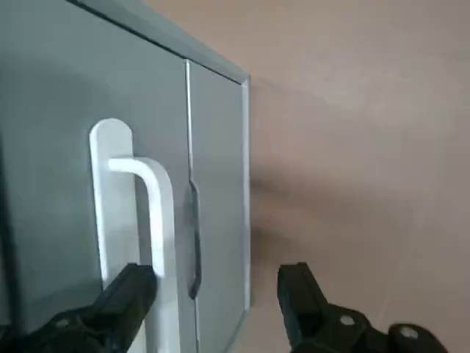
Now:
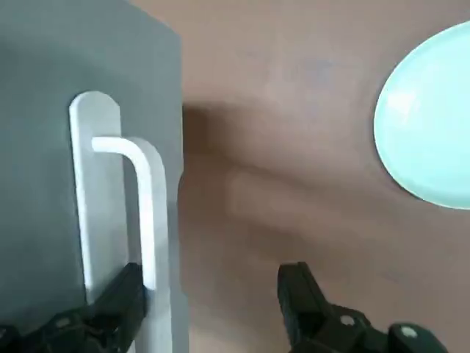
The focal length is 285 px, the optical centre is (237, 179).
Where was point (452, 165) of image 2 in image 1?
out of view
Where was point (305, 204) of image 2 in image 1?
out of view
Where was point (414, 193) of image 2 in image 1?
out of view
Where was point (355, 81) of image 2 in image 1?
out of view
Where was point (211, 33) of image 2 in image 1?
[405, 34]
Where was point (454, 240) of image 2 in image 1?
out of view
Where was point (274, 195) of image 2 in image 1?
out of view
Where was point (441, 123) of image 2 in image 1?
out of view
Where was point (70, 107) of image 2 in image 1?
moved
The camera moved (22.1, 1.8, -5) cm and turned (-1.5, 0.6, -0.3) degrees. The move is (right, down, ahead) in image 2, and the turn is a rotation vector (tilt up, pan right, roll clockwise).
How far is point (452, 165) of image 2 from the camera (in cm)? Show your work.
Same point in image 1: out of view, so can't triangulate
Depth by eye ≈ 30.4 cm
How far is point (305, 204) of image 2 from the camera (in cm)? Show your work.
Same point in image 1: out of view, so can't triangulate
Depth by eye ≈ 36.2 cm
